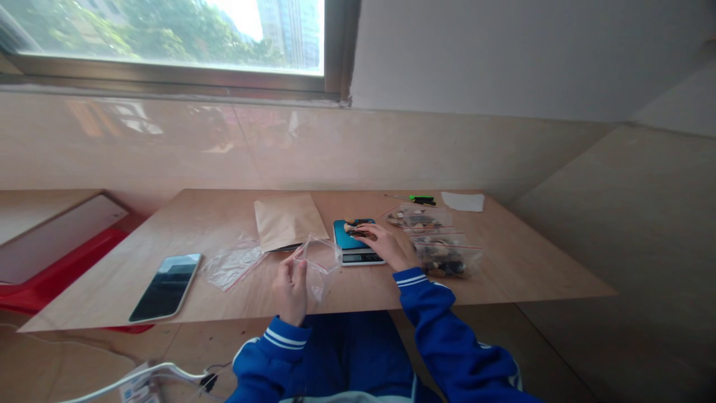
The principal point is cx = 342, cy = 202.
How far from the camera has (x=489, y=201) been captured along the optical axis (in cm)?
70.9

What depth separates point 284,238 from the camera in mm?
462

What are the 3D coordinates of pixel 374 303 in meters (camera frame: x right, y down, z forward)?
(0.068, 0.282, 0.375)

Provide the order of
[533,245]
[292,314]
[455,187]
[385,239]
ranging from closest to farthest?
[292,314] → [385,239] → [533,245] → [455,187]

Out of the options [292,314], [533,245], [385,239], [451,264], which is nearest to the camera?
[292,314]

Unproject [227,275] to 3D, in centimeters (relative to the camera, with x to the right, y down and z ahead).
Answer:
(-26.1, 22.2, 41.0)

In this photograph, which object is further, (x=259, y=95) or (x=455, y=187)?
(x=455, y=187)

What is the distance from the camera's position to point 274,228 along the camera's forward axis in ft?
1.601

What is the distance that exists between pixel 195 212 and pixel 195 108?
2.916 m

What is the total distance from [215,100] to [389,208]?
25.63 inches

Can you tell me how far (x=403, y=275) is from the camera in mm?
346

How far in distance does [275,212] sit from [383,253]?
0.342m

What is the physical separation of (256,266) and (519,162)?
1.005m

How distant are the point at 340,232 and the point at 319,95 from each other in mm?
491

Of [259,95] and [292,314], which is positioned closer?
[292,314]

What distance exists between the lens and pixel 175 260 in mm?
419

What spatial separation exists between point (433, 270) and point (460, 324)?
0.163 meters

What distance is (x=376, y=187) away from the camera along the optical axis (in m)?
0.726

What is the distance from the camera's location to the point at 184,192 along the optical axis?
2.154 ft

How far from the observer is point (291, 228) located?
1.605 ft

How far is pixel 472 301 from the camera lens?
379 millimetres

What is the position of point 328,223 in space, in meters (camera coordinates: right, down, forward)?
(-0.043, 0.090, 0.573)

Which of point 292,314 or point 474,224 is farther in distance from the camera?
point 474,224
